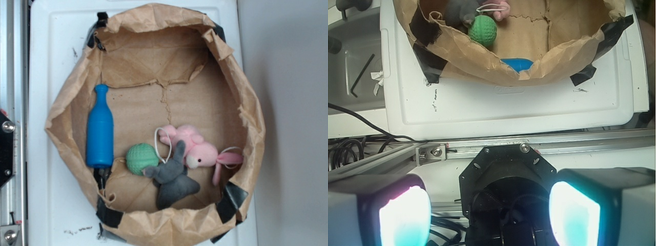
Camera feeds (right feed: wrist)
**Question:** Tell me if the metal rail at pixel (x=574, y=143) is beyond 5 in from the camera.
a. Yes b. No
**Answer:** a. Yes

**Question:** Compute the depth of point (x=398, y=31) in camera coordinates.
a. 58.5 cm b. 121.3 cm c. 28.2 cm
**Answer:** c. 28.2 cm

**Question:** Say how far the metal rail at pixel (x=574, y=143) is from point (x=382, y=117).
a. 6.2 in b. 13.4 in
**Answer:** b. 13.4 in

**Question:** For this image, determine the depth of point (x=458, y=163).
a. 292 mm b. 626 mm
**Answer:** a. 292 mm

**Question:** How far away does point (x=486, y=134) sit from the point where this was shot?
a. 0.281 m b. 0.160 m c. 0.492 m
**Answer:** a. 0.281 m

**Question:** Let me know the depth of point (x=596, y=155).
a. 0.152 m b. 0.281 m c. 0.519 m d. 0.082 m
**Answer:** b. 0.281 m

